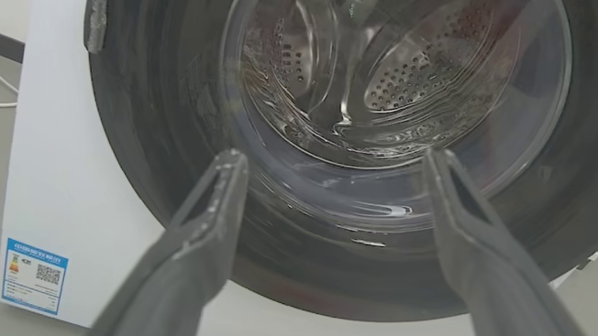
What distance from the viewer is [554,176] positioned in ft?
1.310

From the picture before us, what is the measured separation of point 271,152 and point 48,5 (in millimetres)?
237

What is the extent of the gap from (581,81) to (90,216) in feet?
1.670

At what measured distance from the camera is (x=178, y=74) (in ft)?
1.294

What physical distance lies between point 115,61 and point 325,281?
0.293 m

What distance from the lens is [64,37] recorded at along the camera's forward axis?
0.402 meters

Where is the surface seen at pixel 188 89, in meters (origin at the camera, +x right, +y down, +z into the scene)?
(-0.097, -0.070, 0.406)

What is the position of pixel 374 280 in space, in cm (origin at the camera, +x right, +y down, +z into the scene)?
(8.1, 11.8, 47.6)

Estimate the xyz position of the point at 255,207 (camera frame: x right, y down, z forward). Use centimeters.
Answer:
(-4.1, 3.8, 45.6)

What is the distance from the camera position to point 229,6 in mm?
375

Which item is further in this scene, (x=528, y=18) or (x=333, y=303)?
(x=333, y=303)

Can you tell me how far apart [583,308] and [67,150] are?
122.0 centimetres

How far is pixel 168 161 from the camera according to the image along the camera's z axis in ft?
1.415

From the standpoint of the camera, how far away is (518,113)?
409mm

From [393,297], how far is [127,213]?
0.981 feet

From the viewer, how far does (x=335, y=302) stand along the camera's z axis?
491mm

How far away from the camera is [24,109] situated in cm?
45.0

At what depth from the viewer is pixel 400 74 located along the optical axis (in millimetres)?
445

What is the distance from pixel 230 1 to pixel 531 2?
25.0cm
